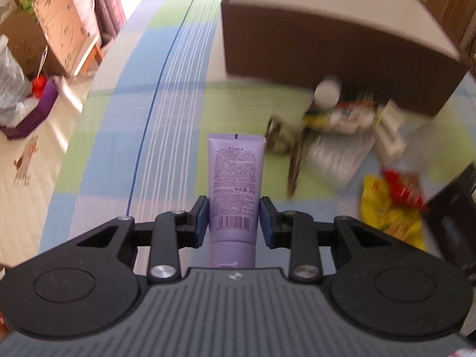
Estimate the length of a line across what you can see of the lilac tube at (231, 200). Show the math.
Real size ≈ 2.9 cm
Edge pixels: (209, 200), (259, 200)
Size in the image = 259 - 209 = 50 px
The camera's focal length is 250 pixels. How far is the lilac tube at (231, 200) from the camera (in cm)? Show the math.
Depth = focal length × real size / size in the image = 250 × 2.9 / 50 = 14.5 cm
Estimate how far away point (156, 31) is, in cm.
43.1
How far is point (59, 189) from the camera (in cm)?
25.0
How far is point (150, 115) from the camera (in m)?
0.31
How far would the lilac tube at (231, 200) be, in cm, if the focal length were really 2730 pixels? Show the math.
Depth = focal length × real size / size in the image = 2730 × 2.9 / 50 = 158.3 cm
